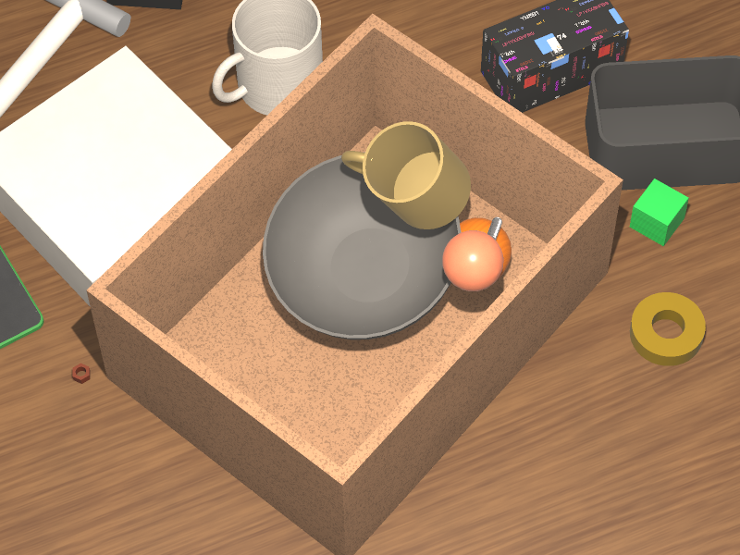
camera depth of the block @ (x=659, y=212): 7 feet
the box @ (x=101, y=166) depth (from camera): 7 feet
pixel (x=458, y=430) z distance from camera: 7 feet
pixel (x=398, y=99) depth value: 7 feet
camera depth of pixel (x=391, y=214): 7 feet
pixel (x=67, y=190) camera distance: 7 feet
